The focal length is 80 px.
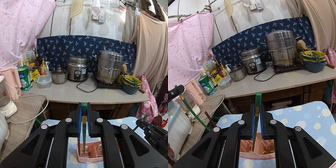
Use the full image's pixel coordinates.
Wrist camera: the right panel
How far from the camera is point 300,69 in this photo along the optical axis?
2.065 feet

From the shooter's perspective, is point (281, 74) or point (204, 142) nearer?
point (204, 142)

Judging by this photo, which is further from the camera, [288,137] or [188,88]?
[188,88]

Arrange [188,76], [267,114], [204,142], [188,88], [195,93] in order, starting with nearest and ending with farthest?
[204,142] < [267,114] < [188,88] < [195,93] < [188,76]

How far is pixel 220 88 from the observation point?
2.829 ft

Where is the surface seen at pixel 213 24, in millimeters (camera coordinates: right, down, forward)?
(-635, -950, 901)

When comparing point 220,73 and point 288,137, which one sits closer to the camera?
point 288,137

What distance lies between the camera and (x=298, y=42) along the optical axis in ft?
2.02

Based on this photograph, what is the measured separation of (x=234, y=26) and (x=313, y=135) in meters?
1.38

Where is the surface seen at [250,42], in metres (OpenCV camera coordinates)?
(-0.031, -0.539, 0.928)

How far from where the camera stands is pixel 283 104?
100.8 cm

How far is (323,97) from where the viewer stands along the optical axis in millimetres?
658

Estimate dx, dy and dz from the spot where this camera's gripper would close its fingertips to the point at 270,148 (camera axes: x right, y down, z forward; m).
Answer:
(0.061, 0.218, 0.109)

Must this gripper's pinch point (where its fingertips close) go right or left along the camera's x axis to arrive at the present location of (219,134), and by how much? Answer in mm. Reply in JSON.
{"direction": "left", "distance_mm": 38}

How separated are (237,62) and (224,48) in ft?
1.01

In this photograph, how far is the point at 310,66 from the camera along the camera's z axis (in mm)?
503

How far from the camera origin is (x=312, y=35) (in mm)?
608

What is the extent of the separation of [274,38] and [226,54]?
78.8 cm

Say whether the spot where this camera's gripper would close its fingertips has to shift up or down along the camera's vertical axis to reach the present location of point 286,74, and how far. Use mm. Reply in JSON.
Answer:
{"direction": "up", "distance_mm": 126}

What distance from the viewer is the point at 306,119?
11.00 inches

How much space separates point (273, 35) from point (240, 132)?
67.2 cm

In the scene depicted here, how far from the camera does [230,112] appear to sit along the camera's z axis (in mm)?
758

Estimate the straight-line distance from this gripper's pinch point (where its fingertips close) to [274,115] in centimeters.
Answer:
30.4

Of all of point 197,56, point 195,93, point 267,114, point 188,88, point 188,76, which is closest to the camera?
point 267,114

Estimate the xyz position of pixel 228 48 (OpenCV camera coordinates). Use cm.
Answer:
(-34.1, -50.3, 103.4)

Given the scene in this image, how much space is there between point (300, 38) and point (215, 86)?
1218 millimetres

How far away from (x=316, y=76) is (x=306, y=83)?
12.6 centimetres
